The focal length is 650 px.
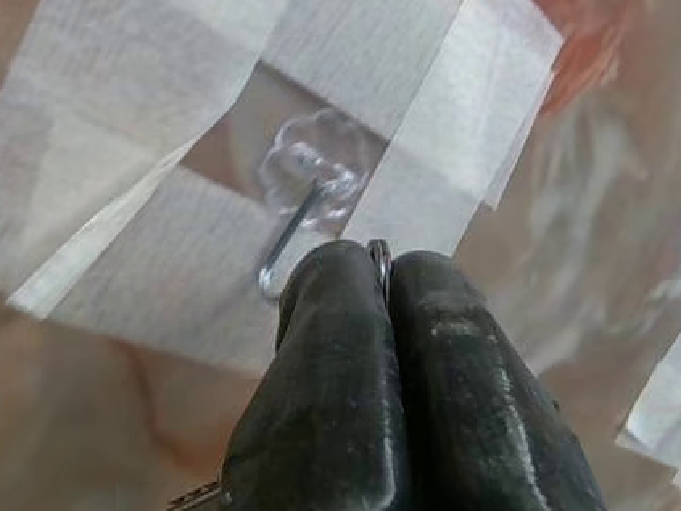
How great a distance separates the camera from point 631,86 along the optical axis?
17.1 cm

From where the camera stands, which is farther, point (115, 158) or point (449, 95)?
point (449, 95)

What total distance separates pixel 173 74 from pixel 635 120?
13.0cm

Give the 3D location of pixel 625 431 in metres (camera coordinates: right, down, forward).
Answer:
(0.100, 0.062, 0.231)

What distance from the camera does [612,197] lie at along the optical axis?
0.18 meters

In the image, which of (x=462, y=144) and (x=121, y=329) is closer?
(x=121, y=329)

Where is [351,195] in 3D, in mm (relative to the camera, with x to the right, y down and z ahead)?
(2, -12, 134)

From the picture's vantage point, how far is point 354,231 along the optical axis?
138 mm

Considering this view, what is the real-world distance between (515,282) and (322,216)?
0.07m

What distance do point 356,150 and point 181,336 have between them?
0.166ft

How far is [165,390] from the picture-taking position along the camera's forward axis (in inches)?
5.05

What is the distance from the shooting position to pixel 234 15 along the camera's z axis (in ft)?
0.35

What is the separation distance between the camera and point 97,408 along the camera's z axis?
121 millimetres

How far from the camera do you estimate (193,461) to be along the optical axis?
139 millimetres

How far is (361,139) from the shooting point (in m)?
0.13

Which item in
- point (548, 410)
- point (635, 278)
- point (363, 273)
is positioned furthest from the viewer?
point (635, 278)

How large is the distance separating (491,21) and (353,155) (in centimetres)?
4.2
